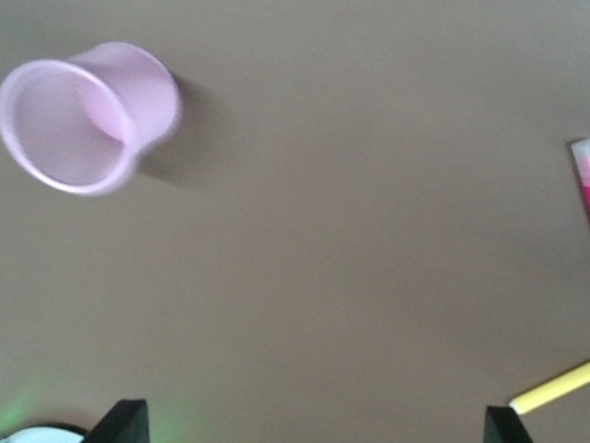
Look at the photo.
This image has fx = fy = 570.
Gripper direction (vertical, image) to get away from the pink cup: down.
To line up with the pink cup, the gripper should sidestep left.
